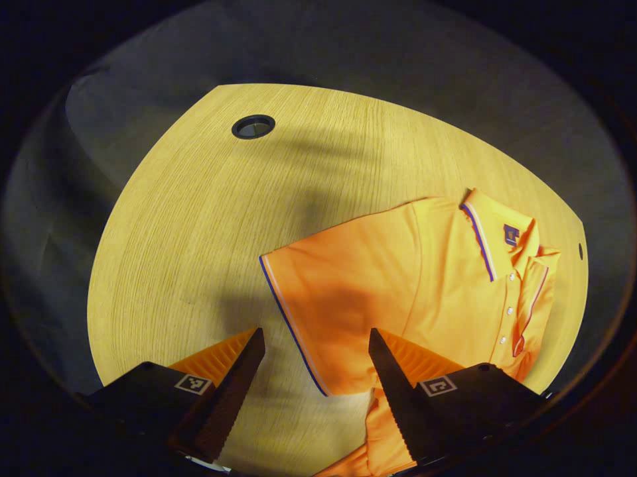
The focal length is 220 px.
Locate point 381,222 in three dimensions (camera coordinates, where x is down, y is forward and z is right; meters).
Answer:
(-0.018, 0.195, 0.060)

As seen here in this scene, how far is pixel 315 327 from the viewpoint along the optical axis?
15.9cm

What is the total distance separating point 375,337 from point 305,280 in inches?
3.00

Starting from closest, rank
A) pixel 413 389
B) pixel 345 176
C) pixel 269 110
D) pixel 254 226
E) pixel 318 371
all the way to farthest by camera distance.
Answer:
pixel 413 389 < pixel 318 371 < pixel 254 226 < pixel 345 176 < pixel 269 110

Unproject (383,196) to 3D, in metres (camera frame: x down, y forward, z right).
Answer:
(-0.049, 0.206, 0.066)

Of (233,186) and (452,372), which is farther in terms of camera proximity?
(233,186)

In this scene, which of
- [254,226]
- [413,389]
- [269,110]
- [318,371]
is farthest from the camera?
[269,110]

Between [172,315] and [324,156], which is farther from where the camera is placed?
[324,156]

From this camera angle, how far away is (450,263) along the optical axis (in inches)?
7.11

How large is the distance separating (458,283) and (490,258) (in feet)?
0.207

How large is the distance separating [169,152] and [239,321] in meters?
0.249

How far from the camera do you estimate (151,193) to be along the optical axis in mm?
185

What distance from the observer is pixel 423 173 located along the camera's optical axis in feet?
0.733

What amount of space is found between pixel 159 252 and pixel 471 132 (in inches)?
19.83

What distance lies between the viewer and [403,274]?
0.180m

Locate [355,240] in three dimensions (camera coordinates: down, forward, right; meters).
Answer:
(0.002, 0.187, 0.033)

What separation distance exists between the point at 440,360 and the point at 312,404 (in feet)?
0.415

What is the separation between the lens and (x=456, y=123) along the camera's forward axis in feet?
0.855

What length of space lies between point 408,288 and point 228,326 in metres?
0.163

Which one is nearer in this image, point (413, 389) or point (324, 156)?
point (413, 389)

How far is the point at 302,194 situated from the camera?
199 mm

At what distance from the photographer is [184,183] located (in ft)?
0.632

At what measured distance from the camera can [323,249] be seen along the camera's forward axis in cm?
18.2
